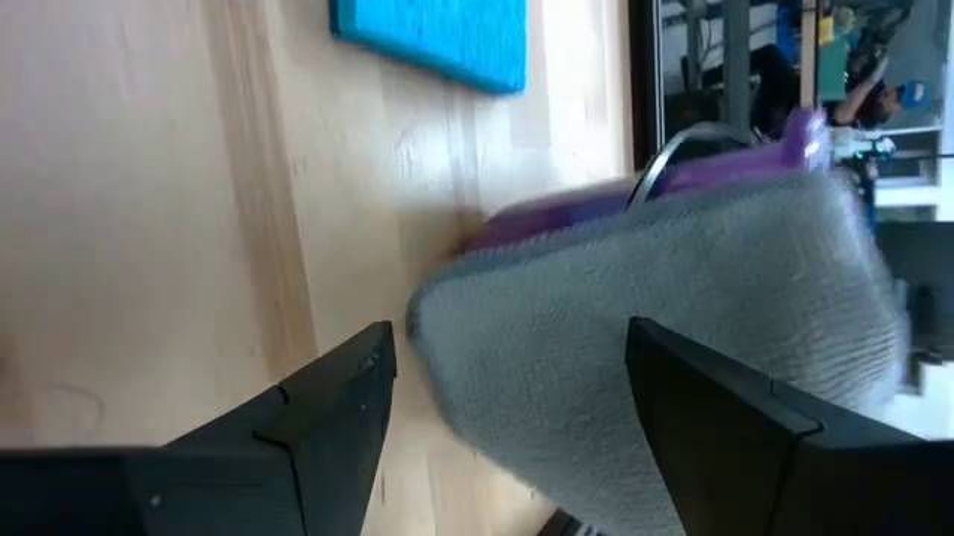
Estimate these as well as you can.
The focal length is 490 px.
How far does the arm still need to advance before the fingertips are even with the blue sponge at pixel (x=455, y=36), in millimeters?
roughly 118 mm
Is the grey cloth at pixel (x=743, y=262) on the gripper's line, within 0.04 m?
nope
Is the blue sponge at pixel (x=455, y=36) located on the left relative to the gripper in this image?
yep
